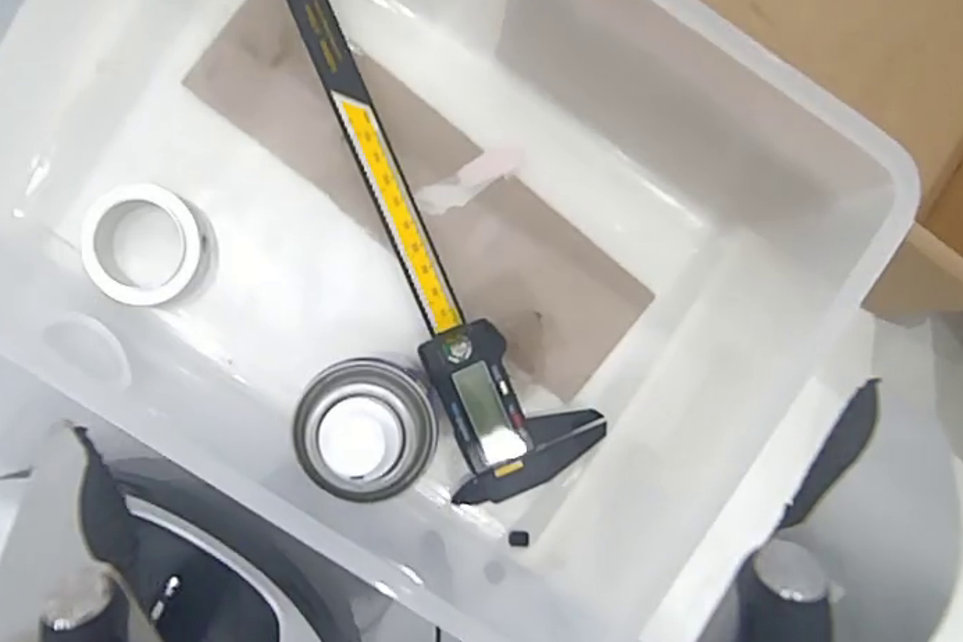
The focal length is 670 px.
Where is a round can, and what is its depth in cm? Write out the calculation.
Pixel: (366, 421)
Edge pixels: (332, 494), (397, 364)
Apparent size = √((397 − 332)² + (494 − 364)²) = 145 px
Physical size ≈ 4.1 cm
Distance from the camera = focal length × physical size ÷ apparent size = 670 × 4.1 ÷ 145 = 18.9 cm
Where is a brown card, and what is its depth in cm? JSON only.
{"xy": [521, 264], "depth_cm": 28.6}
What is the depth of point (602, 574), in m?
0.24
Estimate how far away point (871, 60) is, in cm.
28.8
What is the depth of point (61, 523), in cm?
9.2
